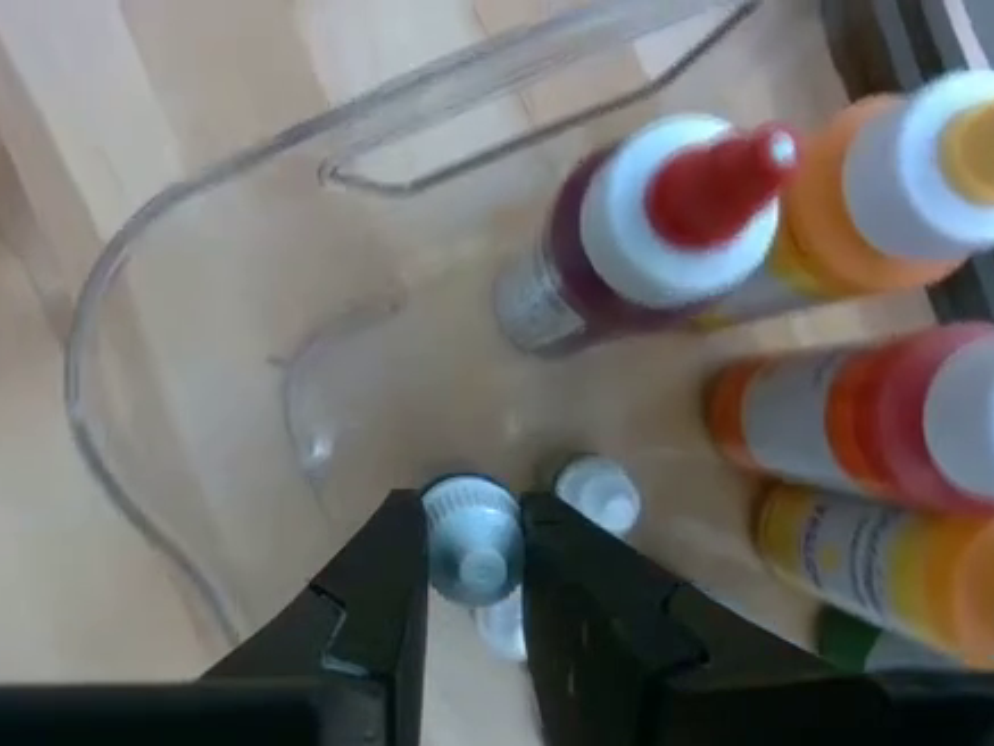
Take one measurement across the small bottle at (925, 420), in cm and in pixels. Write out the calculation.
True span ≈ 3.3 cm
Edge pixels: (925, 330), (925, 508)
Span in the image = 508 − 330 = 178 px
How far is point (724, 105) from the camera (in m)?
0.214
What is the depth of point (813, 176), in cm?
13.4
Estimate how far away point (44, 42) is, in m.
0.208
